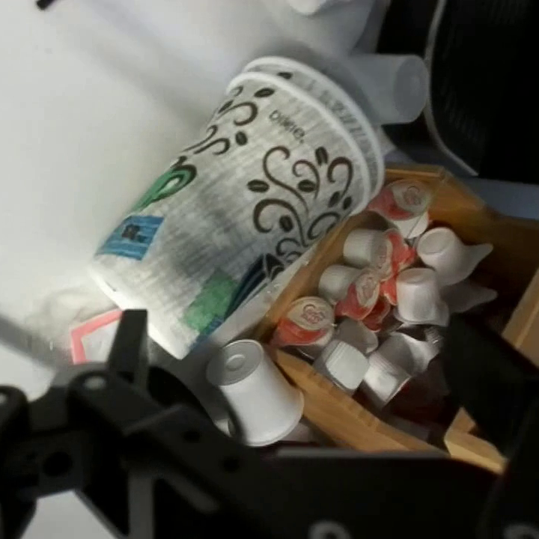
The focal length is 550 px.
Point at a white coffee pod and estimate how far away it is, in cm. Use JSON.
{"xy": [266, 401], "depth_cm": 30.9}
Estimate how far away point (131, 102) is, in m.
0.25
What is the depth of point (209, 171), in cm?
24.8
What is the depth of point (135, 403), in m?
0.11
